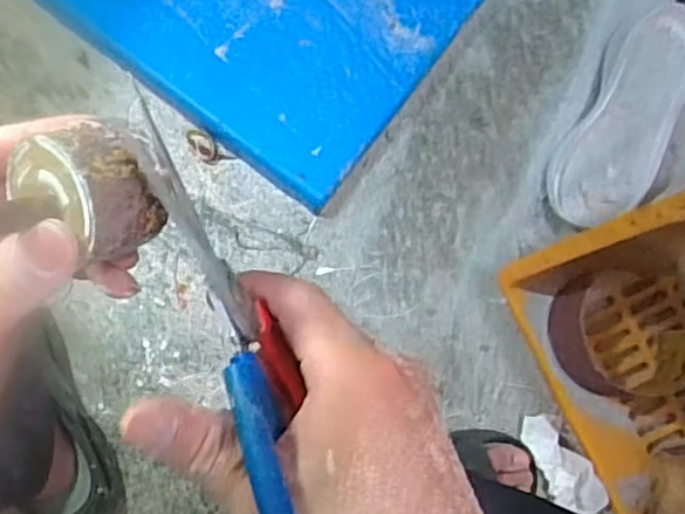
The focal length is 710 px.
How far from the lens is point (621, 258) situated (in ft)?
2.609

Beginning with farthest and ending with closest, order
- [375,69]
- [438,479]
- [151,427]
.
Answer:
[375,69] → [438,479] → [151,427]

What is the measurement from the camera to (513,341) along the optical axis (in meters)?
0.827

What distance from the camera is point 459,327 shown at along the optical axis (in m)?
0.824

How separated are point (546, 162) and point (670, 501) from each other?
1.284ft

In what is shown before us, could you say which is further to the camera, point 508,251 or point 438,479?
point 508,251

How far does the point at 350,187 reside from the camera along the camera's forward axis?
0.823 metres

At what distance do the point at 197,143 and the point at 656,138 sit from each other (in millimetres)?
511

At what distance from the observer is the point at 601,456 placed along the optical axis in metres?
0.807

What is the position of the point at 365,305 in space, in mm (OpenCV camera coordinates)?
(21, 57, 807)

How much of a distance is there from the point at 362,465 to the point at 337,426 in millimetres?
14

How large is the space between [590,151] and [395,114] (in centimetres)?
22.6

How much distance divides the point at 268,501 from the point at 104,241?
93 millimetres

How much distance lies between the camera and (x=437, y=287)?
828 millimetres

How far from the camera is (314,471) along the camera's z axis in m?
0.213

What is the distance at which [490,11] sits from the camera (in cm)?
89.0

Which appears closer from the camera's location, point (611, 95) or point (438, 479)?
point (438, 479)

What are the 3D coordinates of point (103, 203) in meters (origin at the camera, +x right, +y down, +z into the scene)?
(-0.072, -0.016, 0.205)

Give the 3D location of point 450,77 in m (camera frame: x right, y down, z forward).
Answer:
(0.114, -0.200, 0.870)

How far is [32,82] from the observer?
2.606 ft

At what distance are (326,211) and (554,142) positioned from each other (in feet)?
0.889

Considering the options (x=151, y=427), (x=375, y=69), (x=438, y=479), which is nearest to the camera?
(x=151, y=427)

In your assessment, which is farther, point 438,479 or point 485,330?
point 485,330
